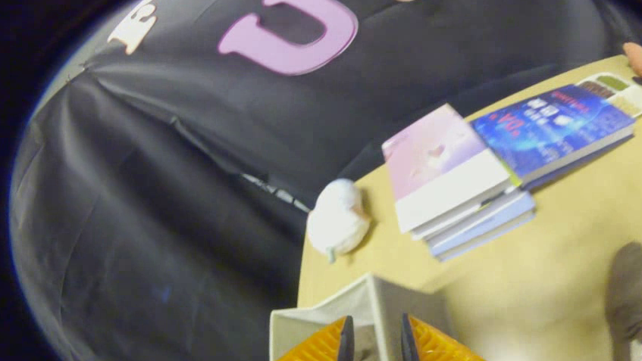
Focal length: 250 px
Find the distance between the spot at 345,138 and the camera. Roughly 78 cm.
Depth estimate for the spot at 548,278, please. It's roughly 19 cm from the lens.
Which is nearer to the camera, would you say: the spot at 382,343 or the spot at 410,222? the spot at 382,343
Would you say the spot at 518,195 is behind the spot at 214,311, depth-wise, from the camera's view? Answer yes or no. no
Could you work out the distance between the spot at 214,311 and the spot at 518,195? Just about 72 cm.
